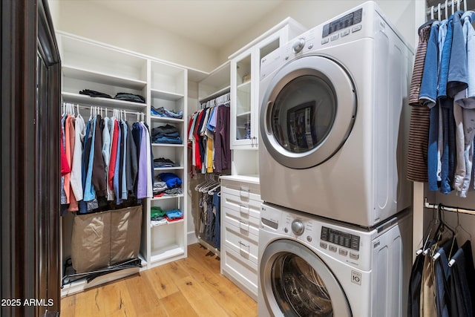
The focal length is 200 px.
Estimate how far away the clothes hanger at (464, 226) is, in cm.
98.9
